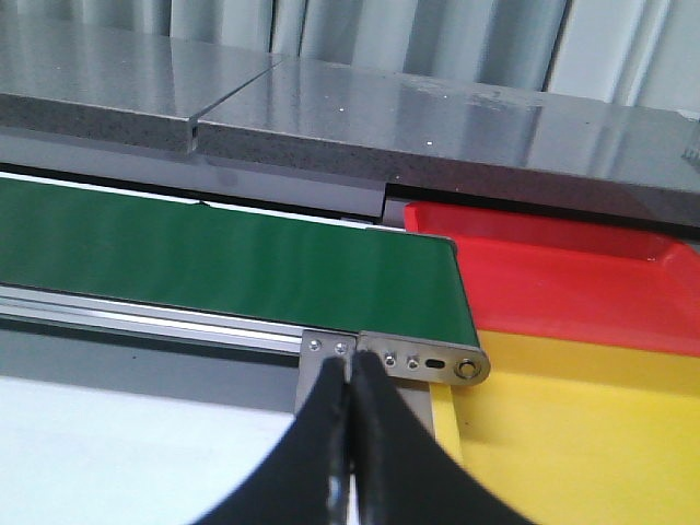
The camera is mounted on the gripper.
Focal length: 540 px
**Question:** The green conveyor belt @ (69, 240) gets reached by a sideways scan starting at the image centre if the scan goes which way, right or left?
**Answer:** left

**Question:** Suppose a fan blew on the green conveyor belt @ (69, 240) from the side that faces away from the centre of the picture. Which way would it get pushed, right or left?
**Answer:** right

